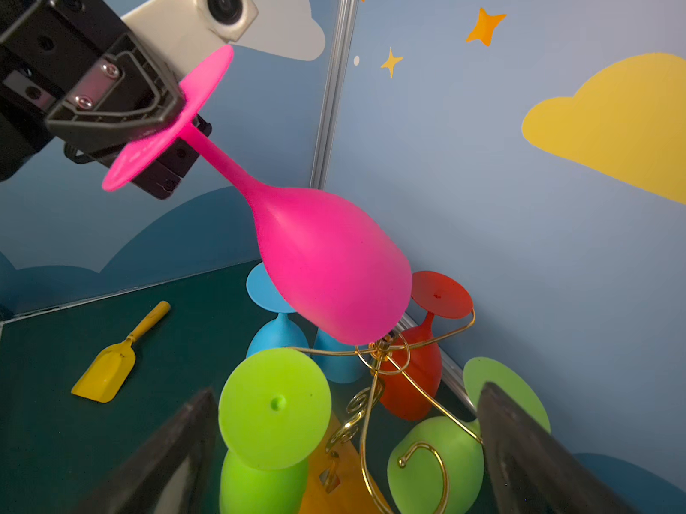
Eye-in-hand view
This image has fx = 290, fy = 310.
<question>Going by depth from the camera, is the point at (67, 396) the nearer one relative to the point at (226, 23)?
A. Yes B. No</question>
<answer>B</answer>
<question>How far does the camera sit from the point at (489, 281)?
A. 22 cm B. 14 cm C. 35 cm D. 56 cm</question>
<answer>D</answer>
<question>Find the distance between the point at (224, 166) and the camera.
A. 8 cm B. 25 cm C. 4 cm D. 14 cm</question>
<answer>D</answer>
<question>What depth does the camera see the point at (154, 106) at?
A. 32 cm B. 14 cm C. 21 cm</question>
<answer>B</answer>
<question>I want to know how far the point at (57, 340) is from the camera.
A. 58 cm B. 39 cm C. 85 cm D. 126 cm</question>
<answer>A</answer>
